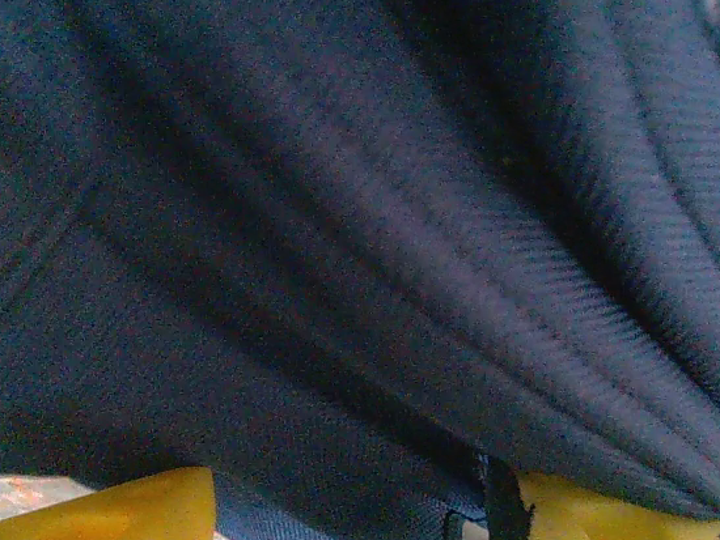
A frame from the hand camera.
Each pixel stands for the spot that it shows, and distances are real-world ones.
Question: Please estimate how far the point at (397, 143) lies from the point at (634, 421).
Answer: The distance is about 2.1 inches.

Question: Depth check: which is nearer the camera, the point at (634, 421) or the point at (473, 507)?
Answer: The point at (634, 421) is nearer.

Question: What depth would a depth sensor at the camera report for the point at (195, 489)?
Answer: Approximately 3.2 inches.

Question: camera to the point at (182, 422) distance pls
Answer: It's 3.4 inches away.

Question: distance between the point at (195, 489) and the point at (272, 311)?
Answer: approx 1.3 inches

Question: How long would a straight line from the point at (182, 422) to the point at (473, 507) be?
Answer: My estimate is 2.3 inches.

